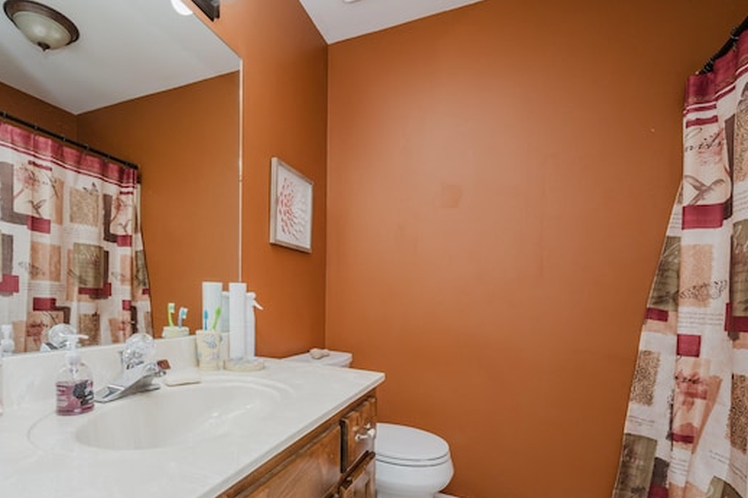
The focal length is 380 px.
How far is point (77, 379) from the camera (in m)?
0.74
